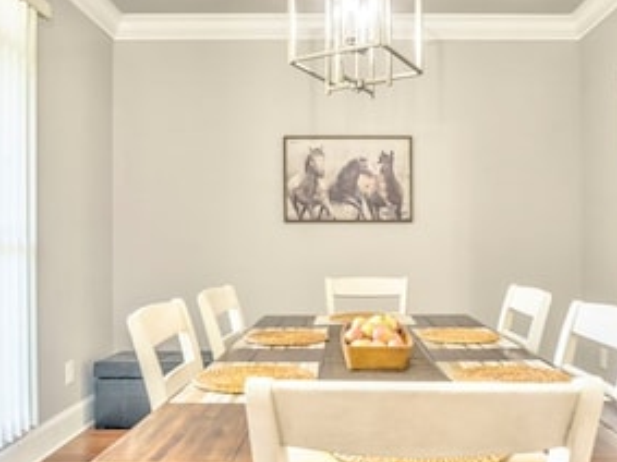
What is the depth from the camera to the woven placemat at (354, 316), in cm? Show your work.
Edges: (328, 316), (375, 313)
Real size across the line of sight ≈ 19.4 cm
Size in the image = sqrt((375 - 328)^2 + (316 - 313)^2) = 47 px
Focal length ≈ 660 px
Depth = focal length * real size / size in the image = 660 * 19.4 / 47 = 272.4 cm
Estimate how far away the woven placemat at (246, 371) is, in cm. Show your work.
Edges: (196, 378), (315, 378)
Real size across the line of sight ≈ 30.1 cm
Size in the image = 315 - 196 = 119 px
Depth = focal length * real size / size in the image = 660 * 30.1 / 119 = 166.9 cm
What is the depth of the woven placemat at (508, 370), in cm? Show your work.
Edges: (446, 371), (567, 372)
Real size across the line of sight ≈ 30.8 cm
Size in the image = sqrt((567 - 446)^2 + (372 - 371)^2) = 121 px
Depth = focal length * real size / size in the image = 660 * 30.8 / 121 = 168.0 cm
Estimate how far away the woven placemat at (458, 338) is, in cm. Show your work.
Edges: (420, 337), (500, 336)
Real size across the line of sight ≈ 27.0 cm
Size in the image = sqrt((500 - 420)^2 + (337 - 336)^2) = 80 px
Depth = focal length * real size / size in the image = 660 * 27.0 / 80 = 222.8 cm
